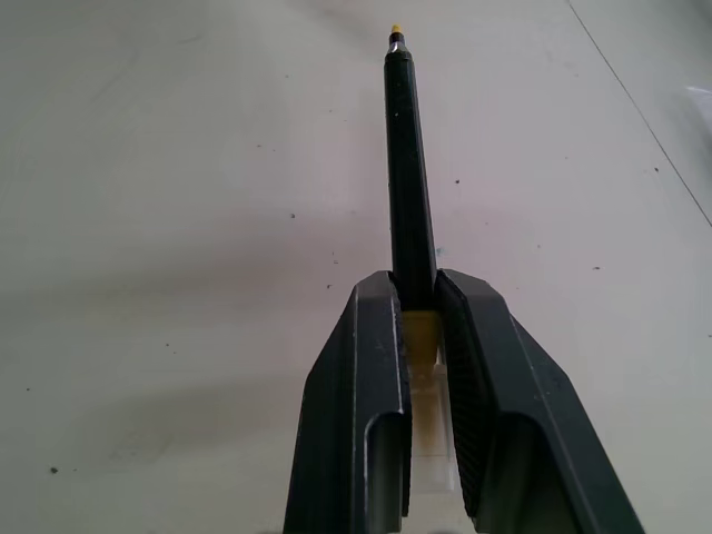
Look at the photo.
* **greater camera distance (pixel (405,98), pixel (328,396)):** Pixel (405,98)
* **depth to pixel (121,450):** 4 in
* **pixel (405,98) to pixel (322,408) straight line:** 3 in
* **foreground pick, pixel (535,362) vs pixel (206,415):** Pixel (535,362)
